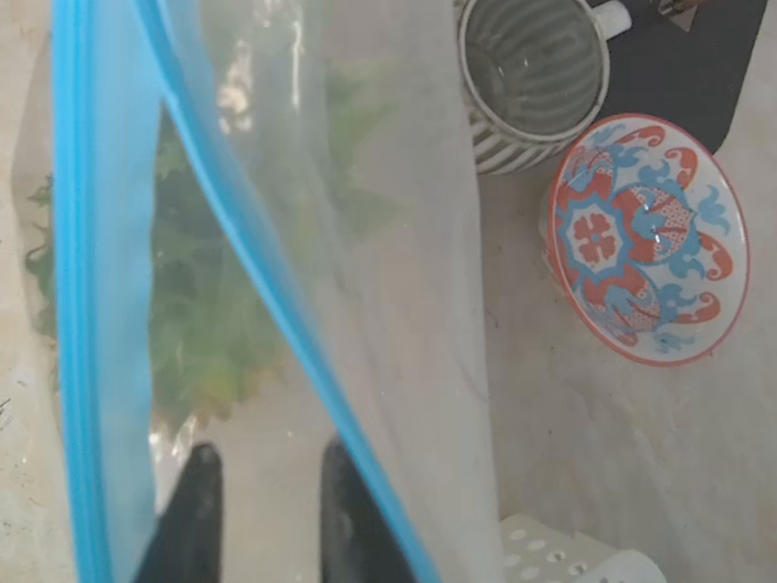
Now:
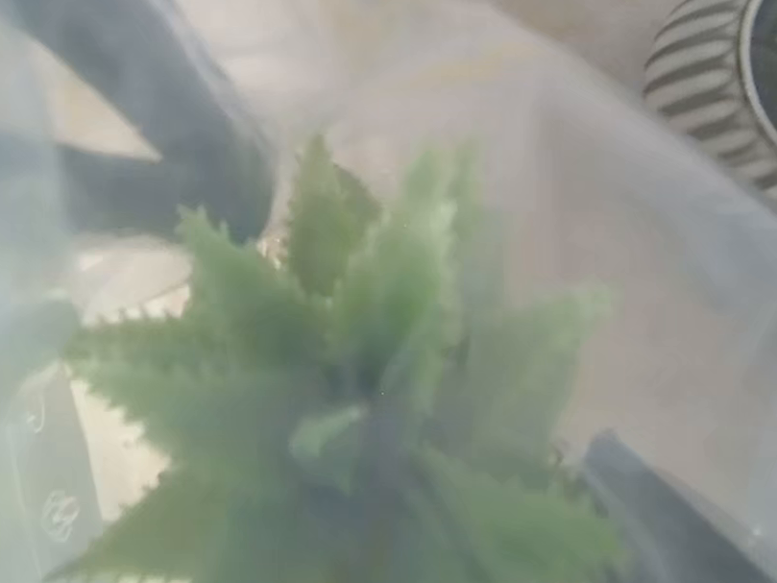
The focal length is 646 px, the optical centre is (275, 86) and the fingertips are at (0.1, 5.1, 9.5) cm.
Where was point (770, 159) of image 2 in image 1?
[470, 105]
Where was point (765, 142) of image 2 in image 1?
[468, 94]
